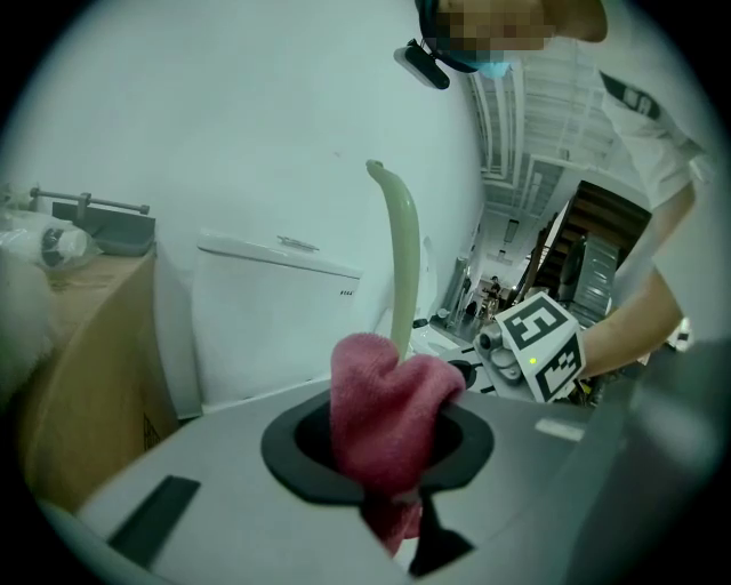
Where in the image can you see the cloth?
[383, 401]

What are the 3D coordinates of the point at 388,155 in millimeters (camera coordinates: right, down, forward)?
(95, -592, 640)

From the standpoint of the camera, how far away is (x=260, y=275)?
0.26 m

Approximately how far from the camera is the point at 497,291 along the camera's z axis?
4.86 m

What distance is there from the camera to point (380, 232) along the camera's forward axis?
790 mm

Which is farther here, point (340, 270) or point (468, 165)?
point (468, 165)

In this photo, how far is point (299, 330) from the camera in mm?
368

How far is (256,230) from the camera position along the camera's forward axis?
1.321ft

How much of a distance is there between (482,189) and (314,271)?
3.10 meters

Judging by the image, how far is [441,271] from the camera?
70.01 inches

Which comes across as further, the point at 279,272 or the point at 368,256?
the point at 368,256

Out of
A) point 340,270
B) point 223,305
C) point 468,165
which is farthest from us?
point 468,165

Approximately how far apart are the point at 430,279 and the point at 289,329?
1.05m

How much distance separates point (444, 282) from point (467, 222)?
891 millimetres

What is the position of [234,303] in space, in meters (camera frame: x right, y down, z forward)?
(-0.216, 0.021, 0.241)

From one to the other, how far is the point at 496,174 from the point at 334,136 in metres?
2.63

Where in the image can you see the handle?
(402, 253)

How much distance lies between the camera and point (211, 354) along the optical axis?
0.23 m

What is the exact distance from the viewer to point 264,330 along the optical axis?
30.0cm
